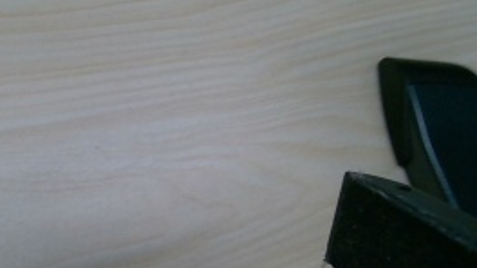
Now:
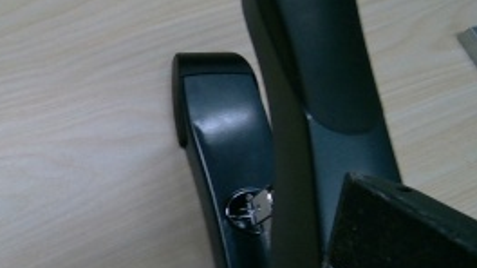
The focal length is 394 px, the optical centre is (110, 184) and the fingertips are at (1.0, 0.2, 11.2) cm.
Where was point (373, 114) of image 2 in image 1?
out of view
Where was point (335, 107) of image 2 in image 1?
out of view
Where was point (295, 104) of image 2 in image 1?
out of view
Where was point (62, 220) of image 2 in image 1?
[274, 238]
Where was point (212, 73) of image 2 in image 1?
[440, 83]
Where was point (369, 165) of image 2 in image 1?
out of view
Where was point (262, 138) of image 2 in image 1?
out of view
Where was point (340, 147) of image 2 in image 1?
out of view
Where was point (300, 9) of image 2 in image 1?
out of view
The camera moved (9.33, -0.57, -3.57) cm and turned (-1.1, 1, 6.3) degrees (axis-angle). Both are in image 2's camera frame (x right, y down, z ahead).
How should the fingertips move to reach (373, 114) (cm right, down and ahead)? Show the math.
Same point in image 1: out of view, so can't triangulate
Estimated depth ≈ 12.3 cm
Right of the camera = (x − centre x) × depth / focal length = (373 − 110) × 12.3 / 394 = 8.2 cm
Down from the camera = (y − centre y) × depth / focal length = (114 − 184) × 12.3 / 394 = -2.2 cm
Offset = (right, down, depth) − fingertips = (8.2, -2.2, 12.3) − (1.0, 0.2, 11.2) = (7.2, -2.4, 1.1) cm
Would closing now pinch that exact spot? no
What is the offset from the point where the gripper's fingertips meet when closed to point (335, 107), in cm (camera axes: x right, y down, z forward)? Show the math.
Same point in image 1: out of view, so can't triangulate
Estimated depth ≈ 12.2 cm
Right of the camera = (x − centre x) × depth / focal length = (335 − 110) × 12.2 / 394 = 7.0 cm
Down from the camera = (y − centre y) × depth / focal length = (107 − 184) × 12.2 / 394 = -2.4 cm
Offset = (right, down, depth) − fingertips = (7.0, -2.4, 12.2) − (1.0, 0.2, 11.2) = (6.0, -2.6, 1.0) cm
Would closing now pinch that exact spot? no
